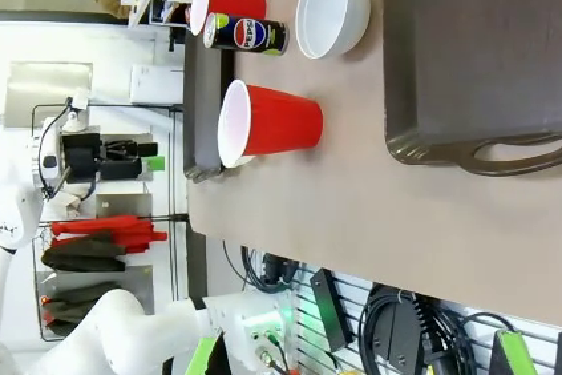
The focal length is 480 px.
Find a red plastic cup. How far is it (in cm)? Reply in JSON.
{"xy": [262, 120], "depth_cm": 54.4}
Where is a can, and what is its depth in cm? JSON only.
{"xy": [227, 32], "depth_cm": 62.5}
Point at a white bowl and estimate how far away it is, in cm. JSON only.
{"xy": [322, 20], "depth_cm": 55.7}
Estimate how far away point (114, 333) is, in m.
0.838
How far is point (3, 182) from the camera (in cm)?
61.4
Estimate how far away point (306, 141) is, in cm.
60.6
